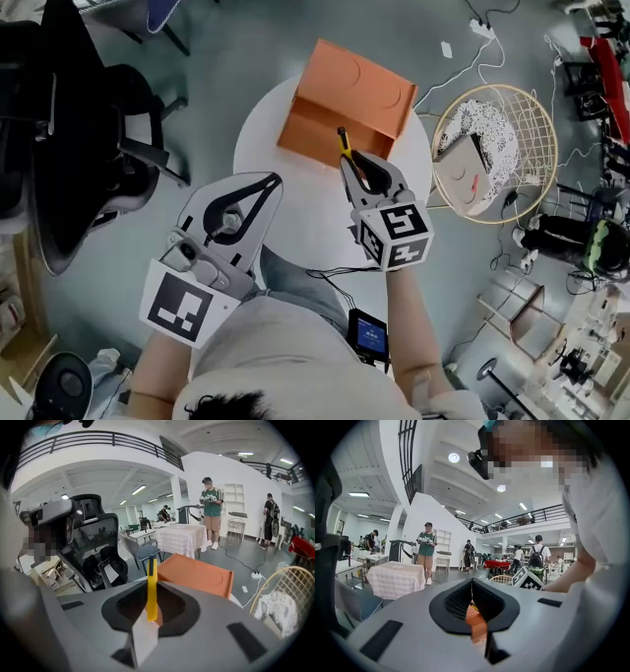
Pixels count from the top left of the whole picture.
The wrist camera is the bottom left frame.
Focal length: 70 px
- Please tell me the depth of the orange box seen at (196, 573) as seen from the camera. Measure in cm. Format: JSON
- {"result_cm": 22.6}
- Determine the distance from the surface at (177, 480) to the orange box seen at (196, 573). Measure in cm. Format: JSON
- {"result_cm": 365.3}
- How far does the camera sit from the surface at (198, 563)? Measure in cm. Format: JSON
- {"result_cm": 26.2}
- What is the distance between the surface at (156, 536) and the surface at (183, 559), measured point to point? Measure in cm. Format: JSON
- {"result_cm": 108.2}
